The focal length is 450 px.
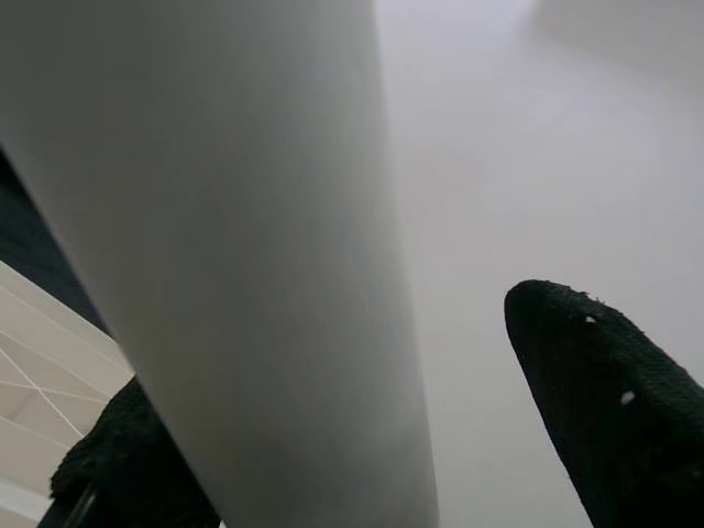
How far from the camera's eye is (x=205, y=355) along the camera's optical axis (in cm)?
5.7

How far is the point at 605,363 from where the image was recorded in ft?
0.21

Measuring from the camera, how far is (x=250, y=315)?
0.185 ft

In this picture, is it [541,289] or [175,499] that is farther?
[541,289]

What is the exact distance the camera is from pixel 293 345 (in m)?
0.06

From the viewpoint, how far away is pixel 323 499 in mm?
66

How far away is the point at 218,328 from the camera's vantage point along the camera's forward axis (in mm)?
56

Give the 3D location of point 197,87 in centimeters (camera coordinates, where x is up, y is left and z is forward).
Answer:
(1.8, 1.6, 4.6)

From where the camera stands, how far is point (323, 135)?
59 mm

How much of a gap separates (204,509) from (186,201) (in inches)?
1.73

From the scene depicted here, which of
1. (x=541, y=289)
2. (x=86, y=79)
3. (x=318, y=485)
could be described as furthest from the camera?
(x=541, y=289)

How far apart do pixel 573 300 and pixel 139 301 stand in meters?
0.07

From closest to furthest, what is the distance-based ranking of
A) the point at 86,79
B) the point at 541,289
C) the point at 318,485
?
the point at 86,79 < the point at 318,485 < the point at 541,289

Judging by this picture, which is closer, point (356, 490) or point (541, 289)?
point (356, 490)

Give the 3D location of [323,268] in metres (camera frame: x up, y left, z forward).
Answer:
(-0.001, 0.004, 0.061)

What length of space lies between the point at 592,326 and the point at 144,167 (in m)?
0.07

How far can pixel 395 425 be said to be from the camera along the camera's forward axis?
0.07 metres

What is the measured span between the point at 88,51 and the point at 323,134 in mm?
27

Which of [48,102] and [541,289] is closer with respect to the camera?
[48,102]

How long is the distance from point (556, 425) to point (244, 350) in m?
0.05

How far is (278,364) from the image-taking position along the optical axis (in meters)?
0.06

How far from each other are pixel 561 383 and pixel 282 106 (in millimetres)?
61

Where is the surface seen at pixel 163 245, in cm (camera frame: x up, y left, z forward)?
(0.2, 2.2, 5.1)
